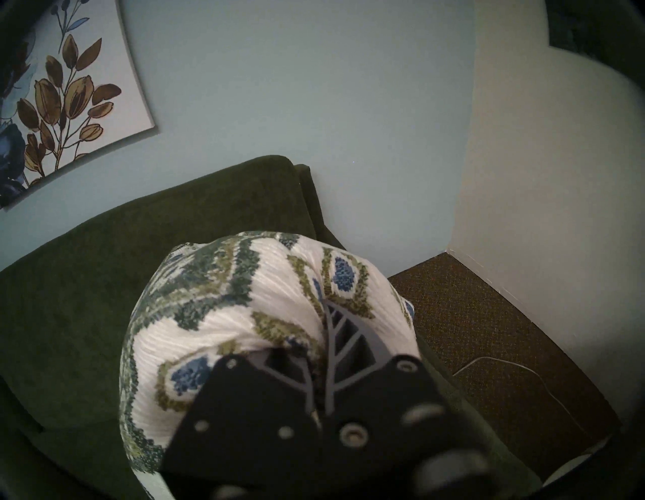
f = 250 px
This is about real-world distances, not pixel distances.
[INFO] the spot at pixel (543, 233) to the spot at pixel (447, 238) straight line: 0.593 m.
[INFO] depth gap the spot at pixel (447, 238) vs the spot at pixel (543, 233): 0.577 m.
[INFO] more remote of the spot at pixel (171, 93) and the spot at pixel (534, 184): The spot at pixel (534, 184).
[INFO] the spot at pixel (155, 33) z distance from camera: 0.480 m.
